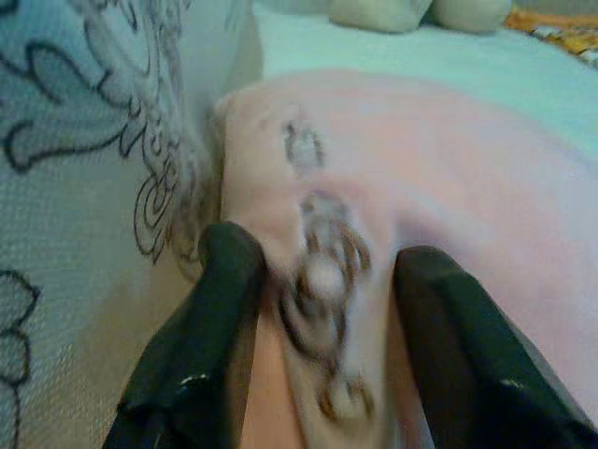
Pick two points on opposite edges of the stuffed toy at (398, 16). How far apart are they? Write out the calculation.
True size ~ 42.5 cm
Endpoints: (330, 16), (506, 16)
Size in the image = 506 - 330 = 176 px
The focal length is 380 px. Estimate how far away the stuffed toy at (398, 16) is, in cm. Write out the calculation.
Distance = focal length * true size / size in the image = 380 * 42.5 / 176 = 91.8 cm
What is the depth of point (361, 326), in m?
0.08
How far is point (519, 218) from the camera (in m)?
0.12
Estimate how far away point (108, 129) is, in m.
0.09
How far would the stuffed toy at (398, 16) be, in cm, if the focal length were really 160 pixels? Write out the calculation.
Distance = focal length * true size / size in the image = 160 * 42.5 / 176 = 38.6 cm
